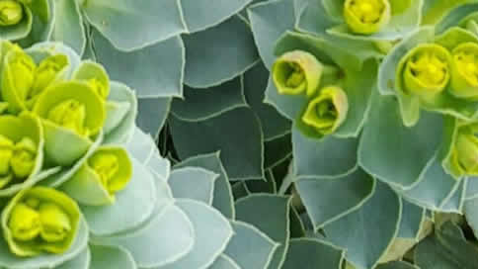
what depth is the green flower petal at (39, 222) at around 0.326 m
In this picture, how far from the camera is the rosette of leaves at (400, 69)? around 0.357 m
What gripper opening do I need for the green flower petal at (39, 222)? around 0.016 m
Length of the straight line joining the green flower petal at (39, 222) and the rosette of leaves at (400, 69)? around 0.086 m
